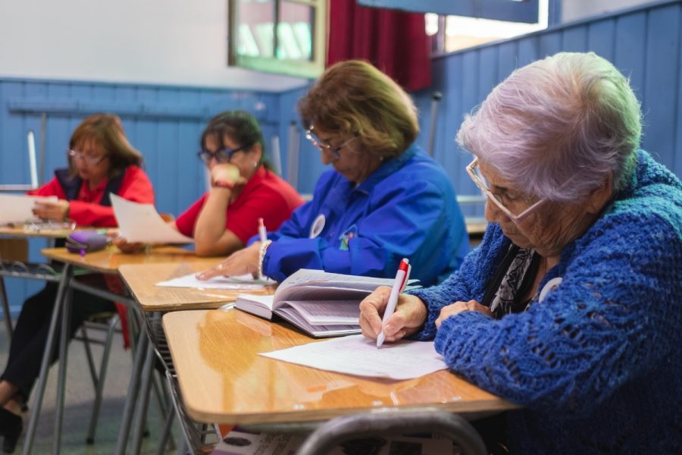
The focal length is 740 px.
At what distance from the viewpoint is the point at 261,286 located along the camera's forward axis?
5.93 ft

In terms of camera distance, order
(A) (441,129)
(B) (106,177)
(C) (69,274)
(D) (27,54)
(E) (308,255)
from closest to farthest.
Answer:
(E) (308,255) < (C) (69,274) < (B) (106,177) < (A) (441,129) < (D) (27,54)

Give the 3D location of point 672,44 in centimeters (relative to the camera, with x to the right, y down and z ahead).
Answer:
(126, -69, 279)

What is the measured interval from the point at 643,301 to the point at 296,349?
497 mm

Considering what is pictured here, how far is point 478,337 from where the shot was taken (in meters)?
0.96

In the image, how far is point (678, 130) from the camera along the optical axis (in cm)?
282

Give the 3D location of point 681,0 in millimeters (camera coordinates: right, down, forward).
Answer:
(1257, -838, 2715)

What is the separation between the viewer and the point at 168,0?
219 inches

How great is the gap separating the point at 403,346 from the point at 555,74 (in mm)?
466

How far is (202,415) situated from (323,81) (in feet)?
4.67

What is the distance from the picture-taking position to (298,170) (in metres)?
5.90

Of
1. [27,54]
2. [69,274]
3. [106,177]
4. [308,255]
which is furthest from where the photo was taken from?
[27,54]

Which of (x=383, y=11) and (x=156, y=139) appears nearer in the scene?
(x=383, y=11)

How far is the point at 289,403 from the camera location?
0.83 meters

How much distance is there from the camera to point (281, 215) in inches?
107

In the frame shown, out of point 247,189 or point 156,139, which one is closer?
point 247,189

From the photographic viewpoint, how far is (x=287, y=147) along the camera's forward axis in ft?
19.6

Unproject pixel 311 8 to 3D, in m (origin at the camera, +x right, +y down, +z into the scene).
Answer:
(-0.19, -1.43, 4.82)

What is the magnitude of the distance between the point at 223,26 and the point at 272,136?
937 mm

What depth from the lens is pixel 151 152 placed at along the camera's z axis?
5.40 m

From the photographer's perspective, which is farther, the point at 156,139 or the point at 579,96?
the point at 156,139

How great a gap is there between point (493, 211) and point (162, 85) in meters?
4.66

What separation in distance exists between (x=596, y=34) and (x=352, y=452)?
262 cm
